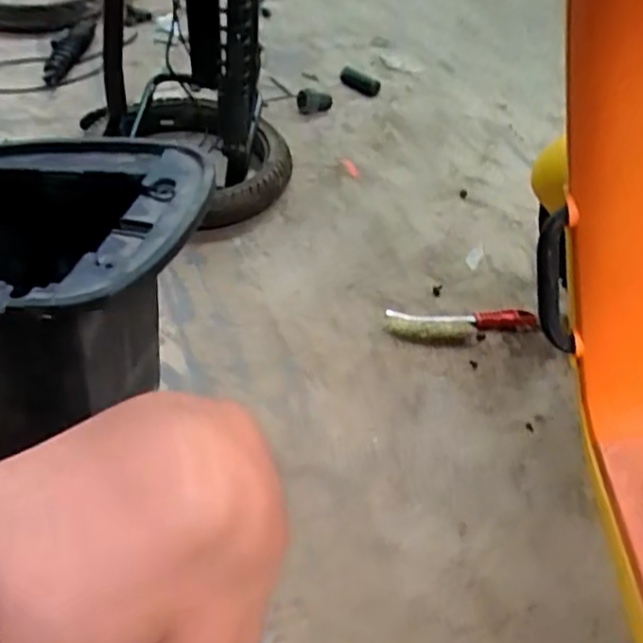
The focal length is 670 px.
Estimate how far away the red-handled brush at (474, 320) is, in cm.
97.3
